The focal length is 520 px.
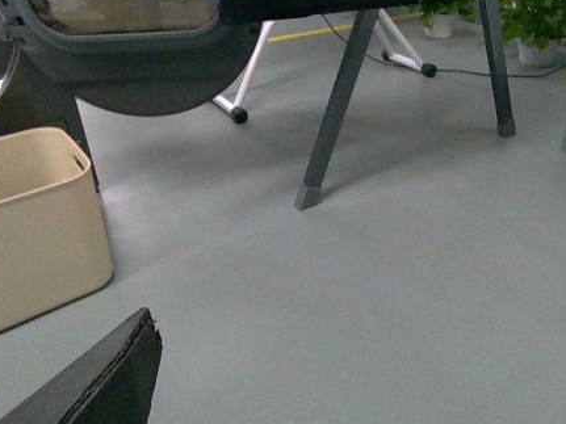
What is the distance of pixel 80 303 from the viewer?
3.053 ft

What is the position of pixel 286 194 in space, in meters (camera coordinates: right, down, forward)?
(0.010, -0.039, 1.194)

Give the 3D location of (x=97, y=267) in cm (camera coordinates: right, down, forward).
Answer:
(-32.4, 9.7, 94.3)

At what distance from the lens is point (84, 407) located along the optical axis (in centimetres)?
7.6

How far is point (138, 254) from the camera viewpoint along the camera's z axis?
103.5 centimetres

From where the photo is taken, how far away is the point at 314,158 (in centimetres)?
115.2

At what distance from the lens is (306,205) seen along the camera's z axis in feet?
3.791

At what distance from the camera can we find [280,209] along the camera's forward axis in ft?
3.765

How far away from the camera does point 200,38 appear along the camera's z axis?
0.943 metres

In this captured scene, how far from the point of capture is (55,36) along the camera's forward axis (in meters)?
0.908

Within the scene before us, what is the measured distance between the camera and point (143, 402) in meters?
0.094

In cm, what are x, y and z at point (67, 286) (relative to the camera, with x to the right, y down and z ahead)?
(-36.7, 12.8, 92.1)
